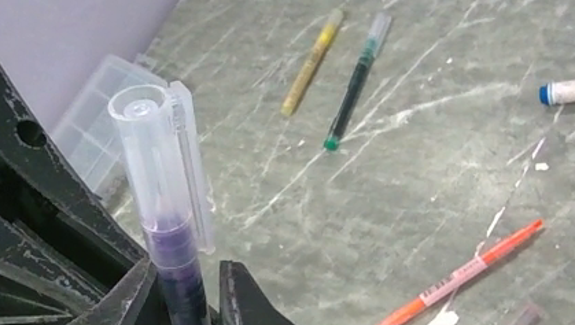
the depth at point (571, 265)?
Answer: around 0.397 metres
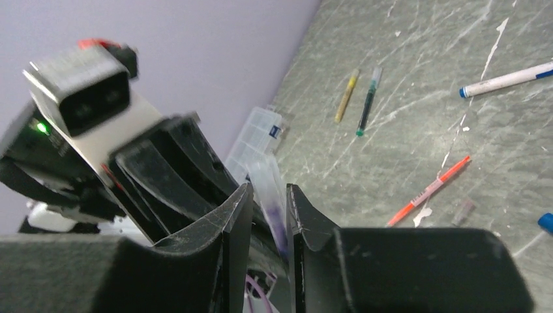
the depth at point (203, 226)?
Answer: around 0.089 metres
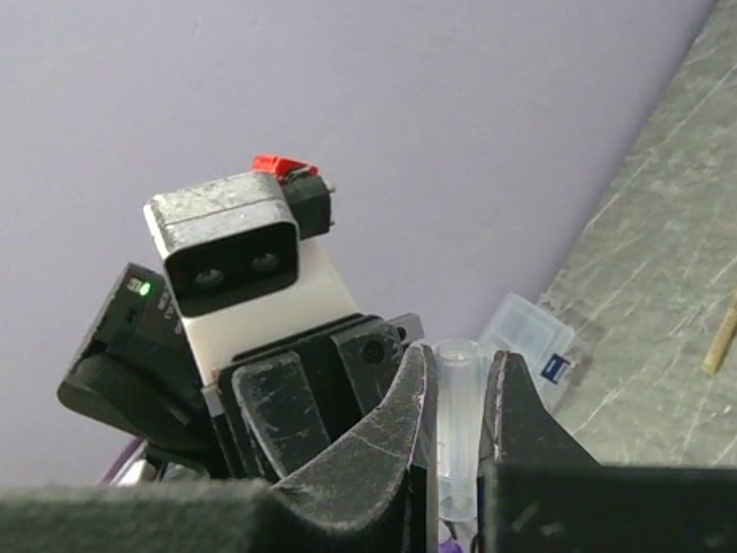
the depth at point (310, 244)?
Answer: around 0.259 metres
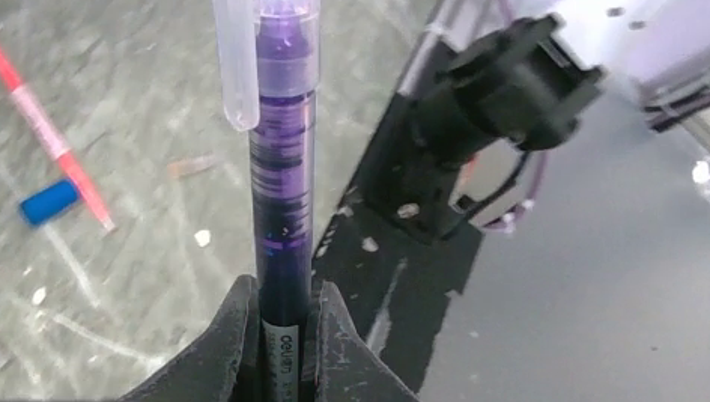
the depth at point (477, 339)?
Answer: around 0.513 metres
